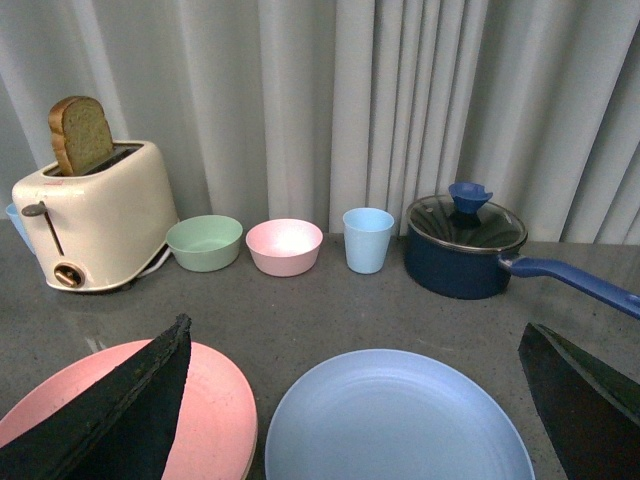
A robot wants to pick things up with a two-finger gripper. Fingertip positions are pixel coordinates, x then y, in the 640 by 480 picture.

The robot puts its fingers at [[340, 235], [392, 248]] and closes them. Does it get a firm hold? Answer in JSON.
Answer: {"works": true}

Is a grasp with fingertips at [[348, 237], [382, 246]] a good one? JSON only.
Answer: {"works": false, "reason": "too_narrow"}

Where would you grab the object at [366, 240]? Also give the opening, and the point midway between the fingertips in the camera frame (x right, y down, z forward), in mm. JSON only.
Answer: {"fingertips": [[340, 246], [398, 244]], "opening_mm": 88, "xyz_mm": [73, 1, 589]}

